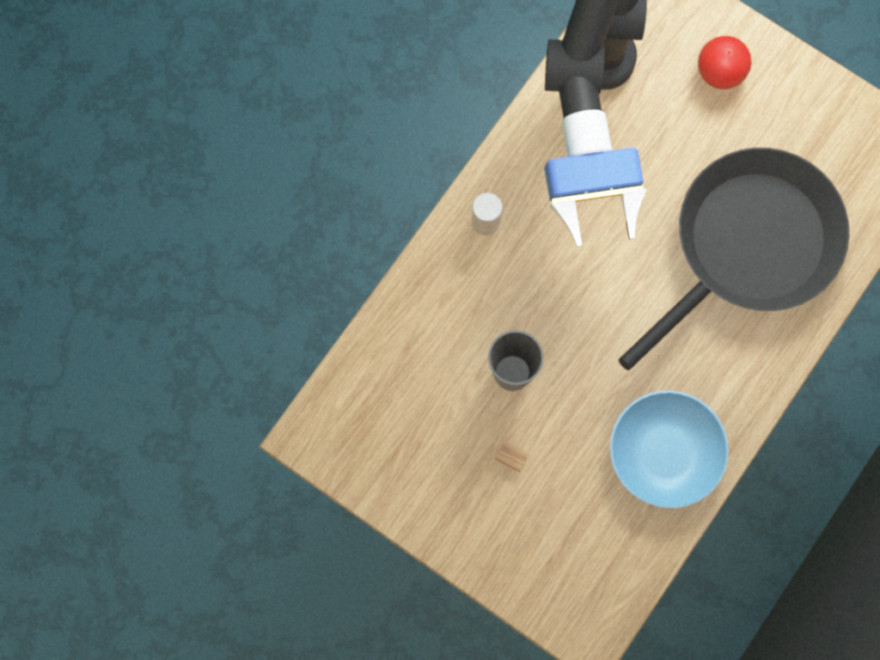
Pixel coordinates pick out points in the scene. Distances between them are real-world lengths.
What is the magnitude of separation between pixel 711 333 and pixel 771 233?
172mm

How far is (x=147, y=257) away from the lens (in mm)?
2925

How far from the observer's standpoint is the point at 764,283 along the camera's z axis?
2.212 m

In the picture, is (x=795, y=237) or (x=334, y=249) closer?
(x=795, y=237)

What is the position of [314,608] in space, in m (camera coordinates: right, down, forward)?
(-0.224, 0.500, 2.785)

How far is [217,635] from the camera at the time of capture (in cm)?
277.6

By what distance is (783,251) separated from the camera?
222.2 cm

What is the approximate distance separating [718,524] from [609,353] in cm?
74.4

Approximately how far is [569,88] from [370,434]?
21.59 inches

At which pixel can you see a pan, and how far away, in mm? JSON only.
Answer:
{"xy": [756, 236], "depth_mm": 2227}

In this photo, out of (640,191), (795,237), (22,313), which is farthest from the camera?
(22,313)

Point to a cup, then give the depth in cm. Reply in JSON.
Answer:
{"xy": [515, 359], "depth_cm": 219.0}

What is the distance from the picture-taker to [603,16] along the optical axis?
6.634 ft

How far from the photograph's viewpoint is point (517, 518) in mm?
2147

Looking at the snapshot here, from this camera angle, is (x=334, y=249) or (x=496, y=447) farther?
(x=334, y=249)

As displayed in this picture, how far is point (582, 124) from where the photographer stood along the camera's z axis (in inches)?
80.95

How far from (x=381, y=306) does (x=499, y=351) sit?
190mm

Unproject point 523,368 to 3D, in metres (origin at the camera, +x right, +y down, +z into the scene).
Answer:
(0.118, 0.054, 2.188)

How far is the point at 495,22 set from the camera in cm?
302.2
